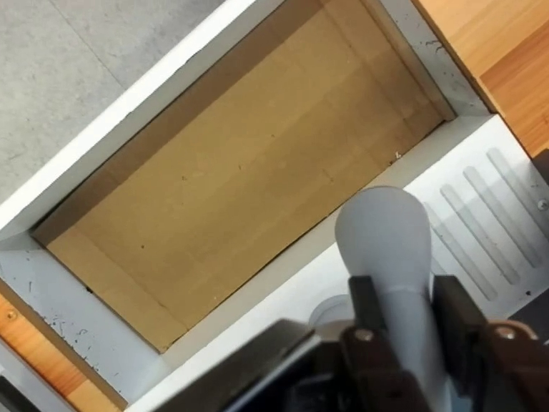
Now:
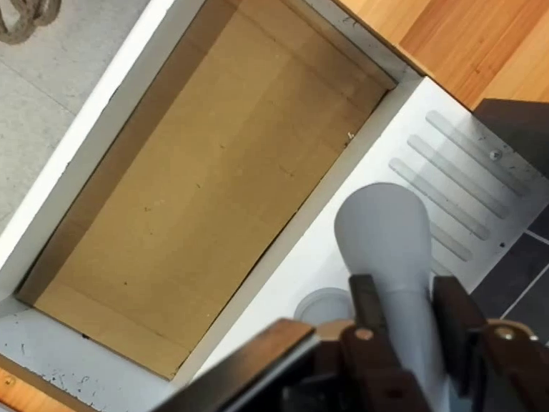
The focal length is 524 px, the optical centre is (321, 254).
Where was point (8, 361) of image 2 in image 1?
[14, 295]
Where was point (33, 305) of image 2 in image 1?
[46, 246]
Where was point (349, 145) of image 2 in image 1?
[395, 164]
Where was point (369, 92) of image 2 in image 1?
[426, 118]
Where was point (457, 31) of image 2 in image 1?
[536, 79]
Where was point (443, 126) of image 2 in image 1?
[501, 166]
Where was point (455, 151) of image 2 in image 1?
[506, 192]
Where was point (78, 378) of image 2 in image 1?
[76, 329]
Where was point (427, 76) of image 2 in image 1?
[497, 114]
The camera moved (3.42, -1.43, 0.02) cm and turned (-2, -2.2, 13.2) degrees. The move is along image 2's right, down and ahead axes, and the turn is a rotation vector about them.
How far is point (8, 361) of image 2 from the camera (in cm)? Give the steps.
In image 1: (14, 295)
Lens distortion: small
With the camera's turn undone = (14, 295) rotated by (2, 2.2, -13.2) degrees = (56, 341)
Parallax in x = 56 - 8 = 48 px
Pixels from centre = 56 - 321 = -265 px
Depth = (focal length * move right - pixels from centre * move ahead) / parallax = (524 * 3.42 - (-265) * 0.02) / 48 = (1792.08 - (-5.3)) / 48 = 1797.38 / 48 = 37.4 cm
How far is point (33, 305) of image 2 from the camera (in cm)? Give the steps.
In image 1: (46, 246)
Lens distortion: small
With the camera's turn undone = (46, 246) rotated by (2, 2.2, -13.2) degrees = (74, 288)
Parallax in x = 74 - 33 = 41 px
Pixels from centre = 74 - 321 = -247 px
Depth = (focal length * move right - pixels from centre * move ahead) / parallax = (524 * 3.42 - (-247) * 0.02) / 41 = (1792.08 - (-4.94)) / 41 = 1797.02 / 41 = 43.8 cm
